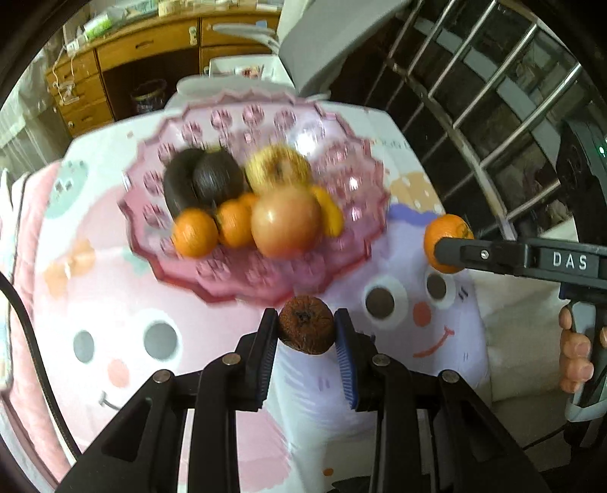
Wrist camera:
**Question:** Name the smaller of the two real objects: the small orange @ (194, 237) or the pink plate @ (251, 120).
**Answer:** The small orange

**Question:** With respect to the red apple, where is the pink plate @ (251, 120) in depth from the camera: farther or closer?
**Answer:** Farther

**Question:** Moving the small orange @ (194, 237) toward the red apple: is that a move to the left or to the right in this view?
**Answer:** Right

